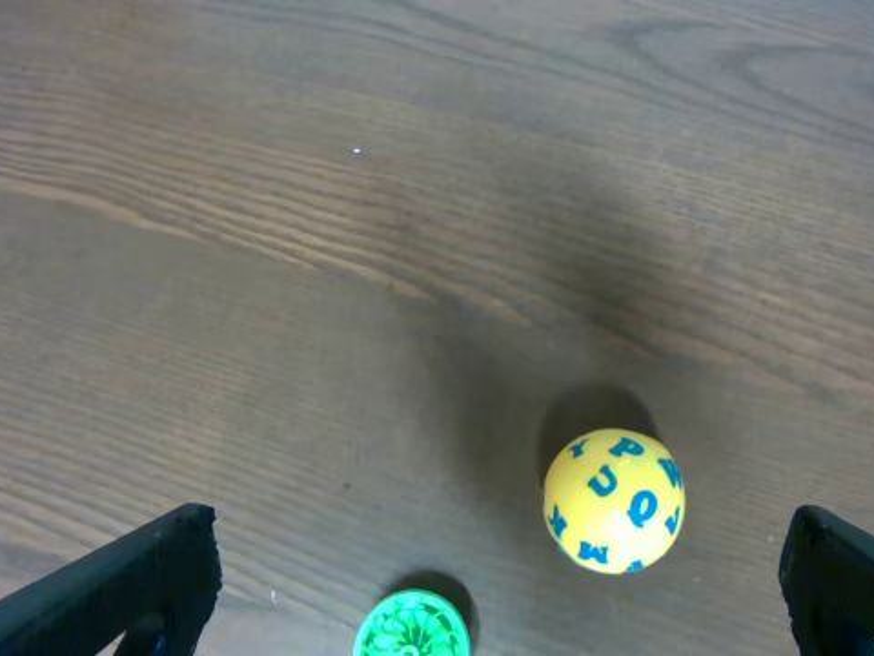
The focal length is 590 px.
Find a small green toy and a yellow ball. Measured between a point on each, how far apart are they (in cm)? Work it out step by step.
Small green toy: at (412, 625), depth ≈ 26.5 cm
Yellow ball: at (614, 500), depth ≈ 25.0 cm
Gap across the image ≈ 10.7 cm
Depth gap = 26.5 - 25.0 = 1.5 cm
Straight-line distance = sqrt(gap across the image^2 + depth gap^2) = sqrt(10.7^2 + 1.5^2) = 10.8 cm
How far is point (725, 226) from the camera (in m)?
0.379
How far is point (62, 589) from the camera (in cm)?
6.7
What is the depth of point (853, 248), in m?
0.373
